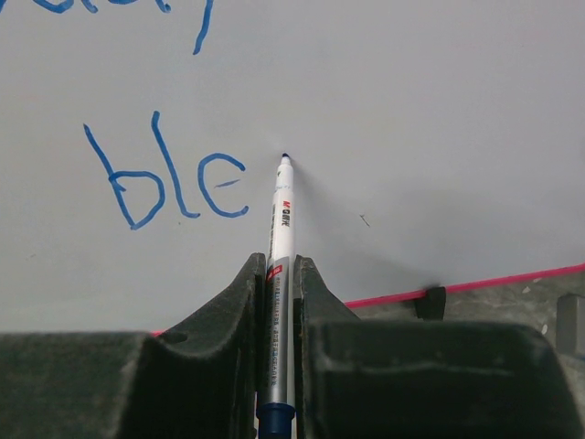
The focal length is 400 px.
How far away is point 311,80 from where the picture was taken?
18.0 centimetres

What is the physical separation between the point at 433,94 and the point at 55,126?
176 mm

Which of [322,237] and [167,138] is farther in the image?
[322,237]

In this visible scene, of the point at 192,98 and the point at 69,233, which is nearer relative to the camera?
the point at 192,98

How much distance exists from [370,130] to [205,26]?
8.9 cm

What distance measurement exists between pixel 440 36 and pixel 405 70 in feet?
0.066

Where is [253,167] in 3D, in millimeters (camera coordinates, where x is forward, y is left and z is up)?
(201, 20, 26)

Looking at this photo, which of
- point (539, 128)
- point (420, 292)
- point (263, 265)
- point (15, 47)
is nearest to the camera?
point (263, 265)

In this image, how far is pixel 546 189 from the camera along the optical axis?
0.749 feet

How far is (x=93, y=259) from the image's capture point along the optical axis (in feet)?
0.722

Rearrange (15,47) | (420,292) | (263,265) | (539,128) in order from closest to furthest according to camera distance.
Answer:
(263,265) → (15,47) → (539,128) → (420,292)

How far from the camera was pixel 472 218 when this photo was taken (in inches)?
9.20

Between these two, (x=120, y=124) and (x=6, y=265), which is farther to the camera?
(x=6, y=265)

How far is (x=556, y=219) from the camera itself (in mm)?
241

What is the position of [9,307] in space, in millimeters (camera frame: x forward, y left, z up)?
(231, 163, -51)

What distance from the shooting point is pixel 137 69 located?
0.557 ft

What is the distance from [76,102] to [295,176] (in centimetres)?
10.6

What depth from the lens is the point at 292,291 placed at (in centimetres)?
12.3

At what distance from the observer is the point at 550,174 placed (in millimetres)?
222

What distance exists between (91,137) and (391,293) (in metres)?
0.194

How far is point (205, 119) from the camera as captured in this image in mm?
185

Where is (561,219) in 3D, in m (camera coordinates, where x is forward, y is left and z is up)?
(0.241, -0.167, 0.000)

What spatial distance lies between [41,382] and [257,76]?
16.3 cm
